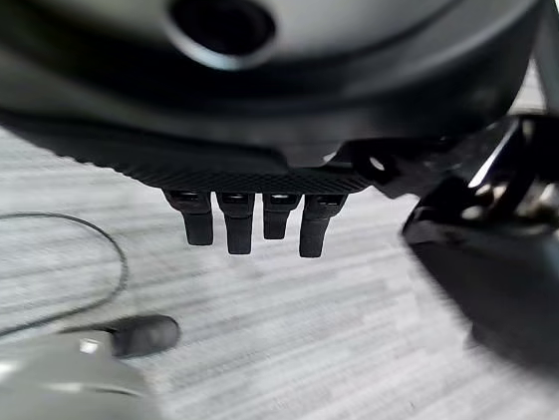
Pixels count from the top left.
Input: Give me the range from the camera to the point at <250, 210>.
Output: ~0.146 m
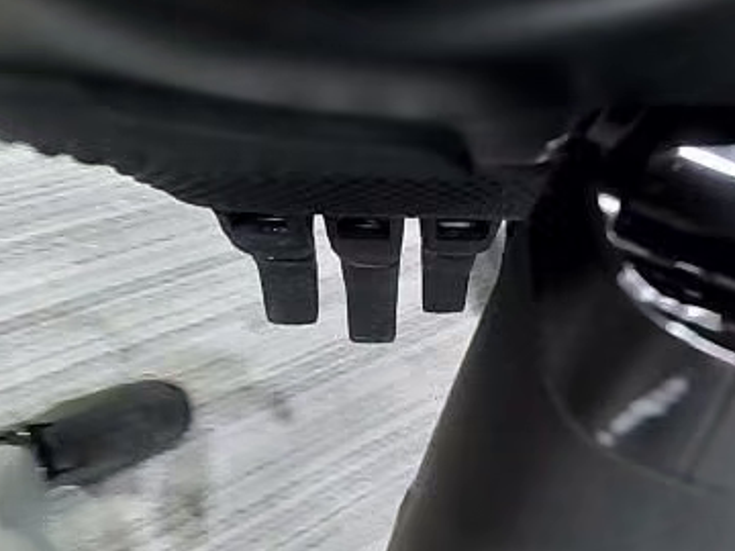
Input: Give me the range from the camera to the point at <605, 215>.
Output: ~0.075 m
